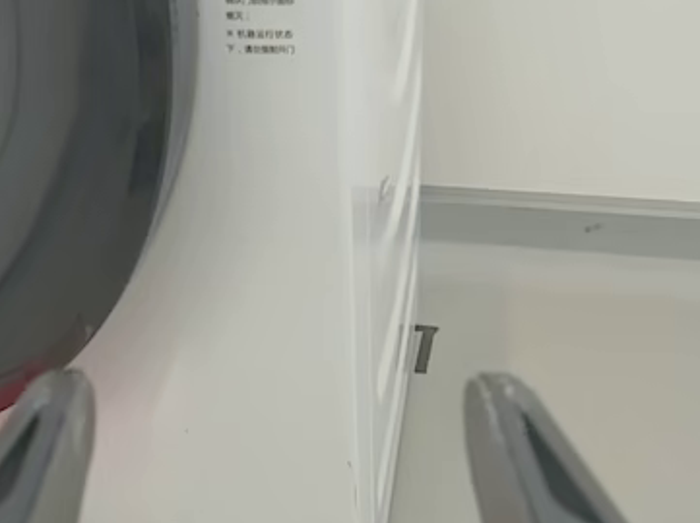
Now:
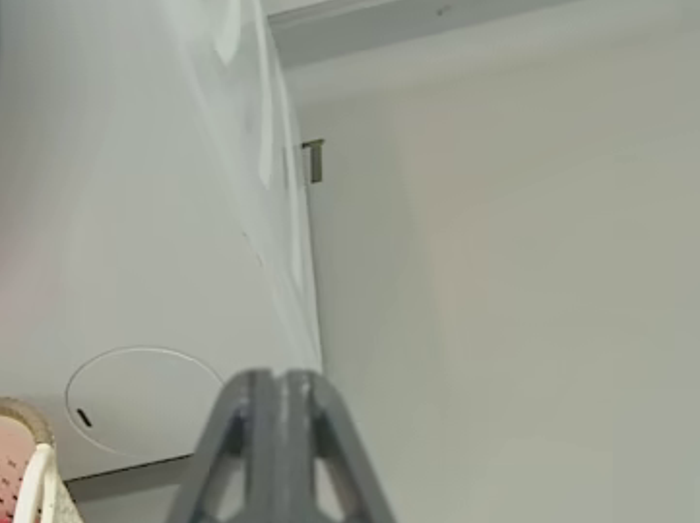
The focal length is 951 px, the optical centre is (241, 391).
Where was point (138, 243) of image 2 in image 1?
[236, 437]
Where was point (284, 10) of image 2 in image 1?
[436, 186]
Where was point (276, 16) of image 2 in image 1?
[427, 190]
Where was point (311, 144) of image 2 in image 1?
[424, 328]
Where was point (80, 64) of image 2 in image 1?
[238, 257]
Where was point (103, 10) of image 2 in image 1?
[280, 215]
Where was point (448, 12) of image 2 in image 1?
[600, 231]
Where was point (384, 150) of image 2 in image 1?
[501, 359]
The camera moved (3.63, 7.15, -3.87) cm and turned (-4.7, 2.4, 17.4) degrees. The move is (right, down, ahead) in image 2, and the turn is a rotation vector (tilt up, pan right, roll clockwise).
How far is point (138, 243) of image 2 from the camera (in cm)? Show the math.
Match in image 1: (236, 437)
Lens distortion: small
Corrected for the turn = (236, 437) rotated by (4.7, -2.4, -17.4) degrees = (199, 366)
Shift in y = 366 - 243 = 123 px
Pixels from centre = 366 - 391 = -25 px
Depth = (focal length × move down - pixels from centre × move ahead) / shift = (951 × 7.15 - (-25) × (-3.87)) / 123 = (6799.65 - 96.75) / 123 = 6702.9 / 123 = 54.5 cm
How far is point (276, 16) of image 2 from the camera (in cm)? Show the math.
Match in image 1: (427, 190)
Lens distortion: small
Corrected for the turn = (427, 190) rotated by (4.7, -2.4, -17.4) degrees = (309, 68)
Shift in y = 68 - 16 = 52 px
Pixels from centre = 68 - 391 = -323 px
Depth = (focal length × move down - pixels from centre × move ahead) / shift = (951 × 7.15 - (-323) × (-3.87)) / 52 = (6799.65 - 1250.01) / 52 = 5549.64 / 52 = 106.7 cm
